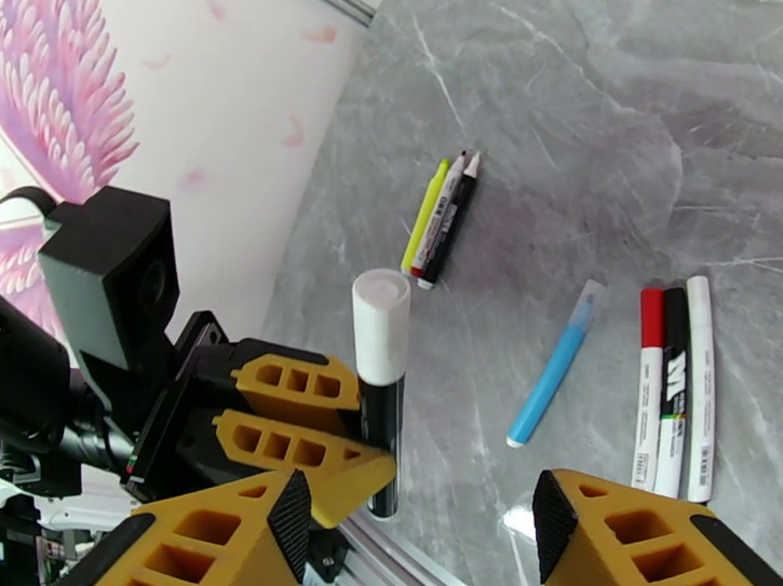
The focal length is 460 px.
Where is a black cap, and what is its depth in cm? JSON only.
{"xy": [675, 308], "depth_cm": 25.1}
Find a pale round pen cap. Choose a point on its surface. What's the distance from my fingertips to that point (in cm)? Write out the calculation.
Where the fingertips would meet: pixel (429, 492), depth ≈ 9.0 cm
Pale round pen cap: pixel (381, 291), depth ≈ 11.6 cm
Forward = object depth - fingertip depth = 11.6 - 9.0 = 2.6 cm
Right of the fingertips ≈ -1.2 cm
Down from the fingertips ≈ -4.2 cm
Distance = √(forward² + right² + down²) = √(2.6² + (-1.2)² + (-4.2)²) = 5.1 cm
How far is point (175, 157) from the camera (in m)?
0.613
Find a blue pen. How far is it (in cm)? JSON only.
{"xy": [574, 335], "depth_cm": 30.3}
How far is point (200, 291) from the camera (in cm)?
67.0
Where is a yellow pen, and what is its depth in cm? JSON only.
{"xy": [435, 185], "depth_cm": 45.2}
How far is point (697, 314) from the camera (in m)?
0.238
